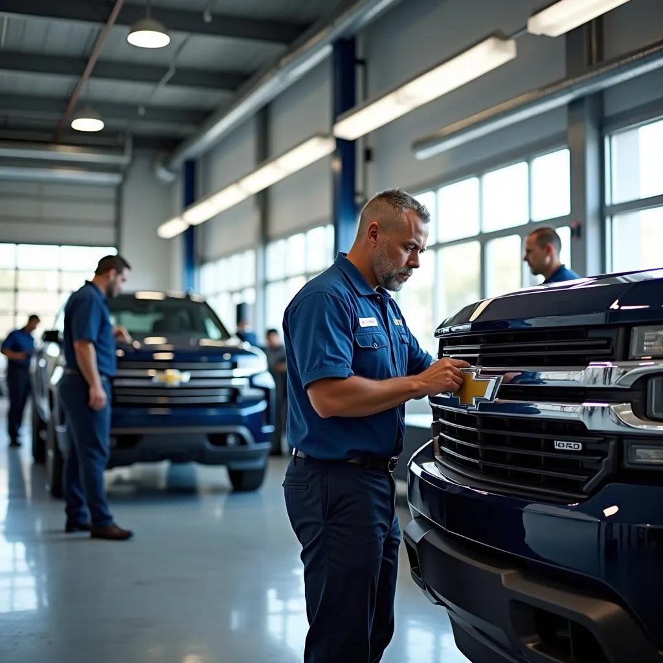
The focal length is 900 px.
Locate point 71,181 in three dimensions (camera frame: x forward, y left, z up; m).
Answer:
(22.06, 6.35, 3.66)

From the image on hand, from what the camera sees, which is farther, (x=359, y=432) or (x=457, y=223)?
(x=457, y=223)

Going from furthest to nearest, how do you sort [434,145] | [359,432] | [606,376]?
[434,145] → [359,432] → [606,376]

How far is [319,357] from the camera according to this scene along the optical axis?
2342 millimetres

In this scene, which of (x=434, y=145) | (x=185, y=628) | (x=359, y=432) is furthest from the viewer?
(x=434, y=145)

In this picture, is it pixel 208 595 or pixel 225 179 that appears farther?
pixel 225 179

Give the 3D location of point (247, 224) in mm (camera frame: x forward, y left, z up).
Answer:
(18156, 1686, 2155)

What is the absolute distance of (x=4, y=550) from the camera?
5.31m

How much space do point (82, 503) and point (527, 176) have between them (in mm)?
5895

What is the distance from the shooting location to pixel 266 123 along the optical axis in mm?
16766

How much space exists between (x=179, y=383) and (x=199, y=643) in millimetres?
3413

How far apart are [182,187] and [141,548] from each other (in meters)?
16.9

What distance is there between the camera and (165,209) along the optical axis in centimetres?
2281

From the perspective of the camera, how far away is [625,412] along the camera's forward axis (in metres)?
1.81

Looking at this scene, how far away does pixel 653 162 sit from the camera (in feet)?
26.1

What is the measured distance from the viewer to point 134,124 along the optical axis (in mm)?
20281

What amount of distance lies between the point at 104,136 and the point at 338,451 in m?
20.0

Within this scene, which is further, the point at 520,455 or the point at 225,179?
the point at 225,179

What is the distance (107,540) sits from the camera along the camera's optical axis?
5.60 metres

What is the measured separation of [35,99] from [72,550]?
1519cm

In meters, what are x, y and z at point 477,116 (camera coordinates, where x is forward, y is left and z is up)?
(9.48, -1.53, 2.25)

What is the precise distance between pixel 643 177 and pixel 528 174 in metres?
1.68

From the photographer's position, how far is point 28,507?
6789mm
